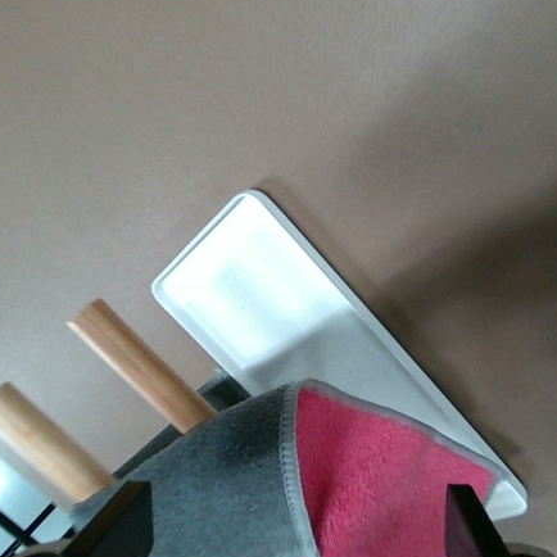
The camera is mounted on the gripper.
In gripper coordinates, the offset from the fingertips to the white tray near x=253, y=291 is 1.3 in to the left, 2.3 in up and 4.4 in forward.
